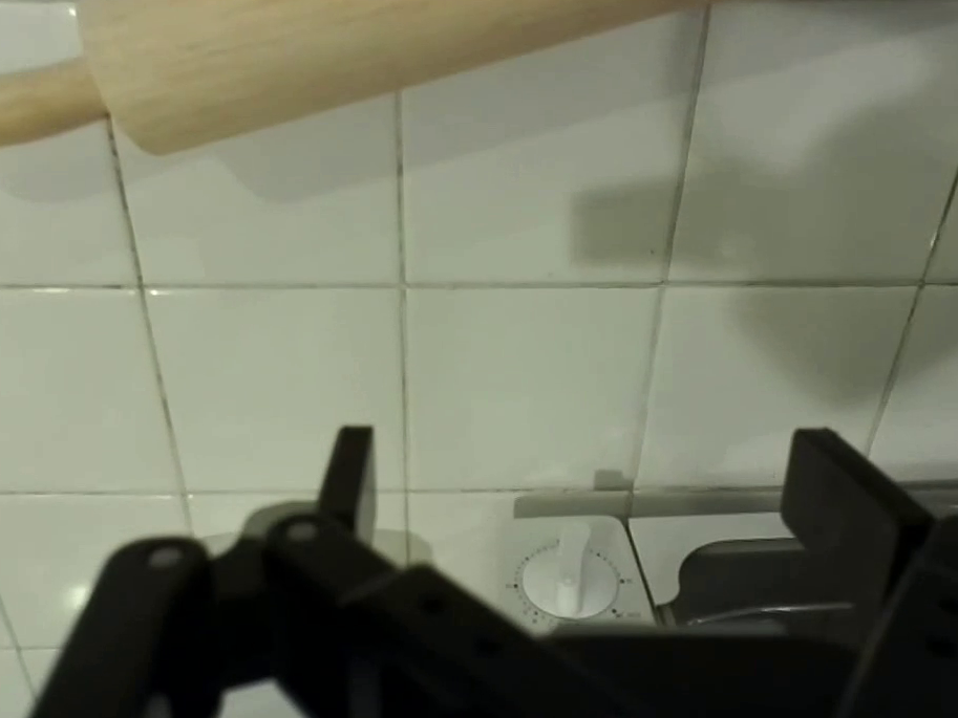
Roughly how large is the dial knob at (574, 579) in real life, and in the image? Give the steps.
True span ≈ 3.8 cm
Opposite edges: (544, 548), (603, 609)
Span in the image = √((603 − 544)² + (609 − 548)²) = 85 px
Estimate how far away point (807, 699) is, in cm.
8.5
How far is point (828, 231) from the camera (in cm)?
32.3
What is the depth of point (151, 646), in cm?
9.0
